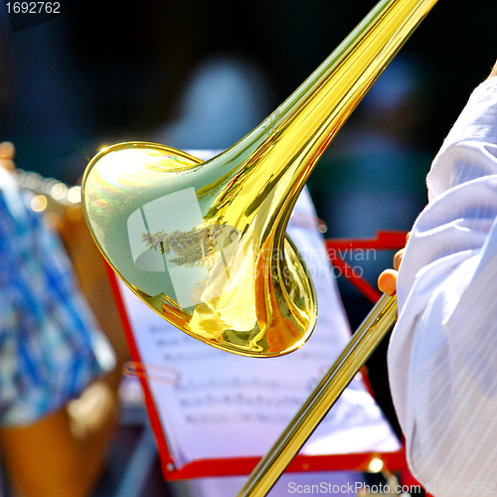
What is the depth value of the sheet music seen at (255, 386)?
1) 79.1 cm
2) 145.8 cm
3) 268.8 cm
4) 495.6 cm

1

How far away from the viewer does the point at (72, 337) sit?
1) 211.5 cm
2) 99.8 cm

2

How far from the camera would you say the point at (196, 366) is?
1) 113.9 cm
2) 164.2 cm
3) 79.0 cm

3

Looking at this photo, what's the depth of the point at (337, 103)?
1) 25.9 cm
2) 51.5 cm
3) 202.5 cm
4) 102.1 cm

2

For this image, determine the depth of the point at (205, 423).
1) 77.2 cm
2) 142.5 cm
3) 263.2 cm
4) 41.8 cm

1

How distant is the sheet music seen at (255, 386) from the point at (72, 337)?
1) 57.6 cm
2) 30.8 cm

2

